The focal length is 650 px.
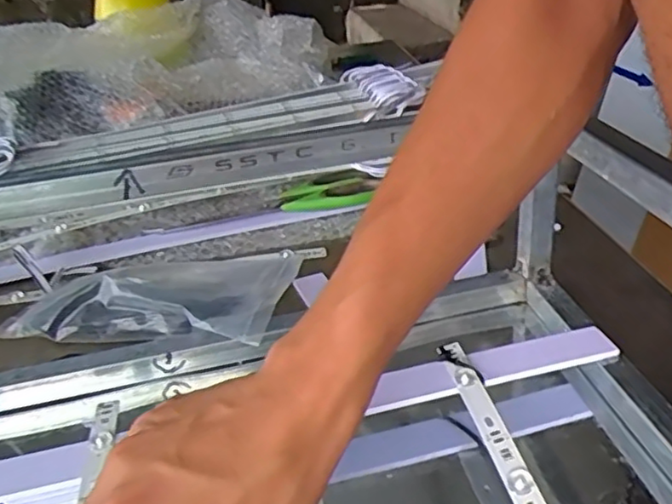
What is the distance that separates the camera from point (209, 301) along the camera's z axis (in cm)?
47.6

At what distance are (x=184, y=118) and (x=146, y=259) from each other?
0.930 feet

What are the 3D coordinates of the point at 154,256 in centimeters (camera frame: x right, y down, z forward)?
(-16.5, 0.4, 61.1)

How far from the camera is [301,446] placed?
0.870ft

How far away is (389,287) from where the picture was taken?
0.28 meters

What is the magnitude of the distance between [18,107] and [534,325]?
2.153ft

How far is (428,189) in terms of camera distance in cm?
28.5

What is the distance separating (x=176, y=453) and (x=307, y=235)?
36.6 cm

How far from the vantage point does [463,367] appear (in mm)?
395

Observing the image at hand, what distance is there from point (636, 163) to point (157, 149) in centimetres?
58.6

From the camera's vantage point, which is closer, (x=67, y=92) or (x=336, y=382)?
(x=336, y=382)

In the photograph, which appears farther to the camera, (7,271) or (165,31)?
(165,31)

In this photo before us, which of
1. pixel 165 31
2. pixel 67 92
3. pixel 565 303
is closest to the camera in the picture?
pixel 565 303

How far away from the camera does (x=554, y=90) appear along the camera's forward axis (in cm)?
28.2

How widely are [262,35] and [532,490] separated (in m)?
0.84

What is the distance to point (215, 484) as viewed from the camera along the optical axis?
0.851 feet

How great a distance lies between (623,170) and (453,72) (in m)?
0.11

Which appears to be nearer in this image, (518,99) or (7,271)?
(518,99)

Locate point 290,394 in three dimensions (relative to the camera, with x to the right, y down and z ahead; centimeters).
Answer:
(-1.9, 6.0, 27.5)

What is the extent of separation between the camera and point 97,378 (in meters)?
0.45

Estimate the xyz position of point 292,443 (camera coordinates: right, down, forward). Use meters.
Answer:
(-0.017, 0.077, 0.265)

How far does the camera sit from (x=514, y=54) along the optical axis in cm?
27.7

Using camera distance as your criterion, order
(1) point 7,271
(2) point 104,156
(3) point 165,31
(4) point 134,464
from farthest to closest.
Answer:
(3) point 165,31 > (2) point 104,156 > (1) point 7,271 > (4) point 134,464
